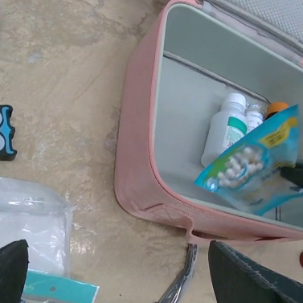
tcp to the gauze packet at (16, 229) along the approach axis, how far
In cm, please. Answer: ~7.3cm
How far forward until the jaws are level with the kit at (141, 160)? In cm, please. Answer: ~12.4cm
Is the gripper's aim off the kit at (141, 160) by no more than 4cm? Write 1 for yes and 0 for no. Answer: 0
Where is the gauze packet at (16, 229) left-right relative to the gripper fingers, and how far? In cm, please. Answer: Left by 9.1cm
